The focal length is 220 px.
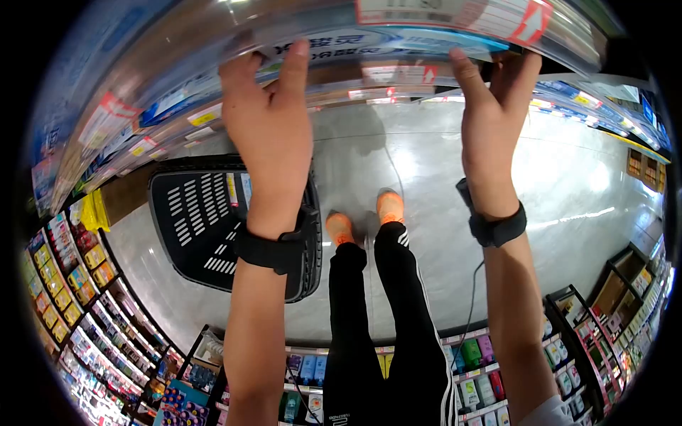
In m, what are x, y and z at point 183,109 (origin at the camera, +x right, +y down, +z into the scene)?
(-0.233, -0.146, 0.217)

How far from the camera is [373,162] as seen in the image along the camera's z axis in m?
0.81

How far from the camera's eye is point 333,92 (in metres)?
0.40

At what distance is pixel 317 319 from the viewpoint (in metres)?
1.26

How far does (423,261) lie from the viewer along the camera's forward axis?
3.208ft

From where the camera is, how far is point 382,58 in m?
0.20

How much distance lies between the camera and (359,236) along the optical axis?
99.1 centimetres

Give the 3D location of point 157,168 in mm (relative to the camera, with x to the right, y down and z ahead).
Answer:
(-525, -123, 421)

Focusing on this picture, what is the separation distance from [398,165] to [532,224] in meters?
0.82

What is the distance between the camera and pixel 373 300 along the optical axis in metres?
1.15

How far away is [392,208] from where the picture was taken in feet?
2.71

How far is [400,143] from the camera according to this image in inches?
30.71

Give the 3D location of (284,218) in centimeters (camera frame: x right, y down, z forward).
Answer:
(-4.6, 0.4, 15.6)
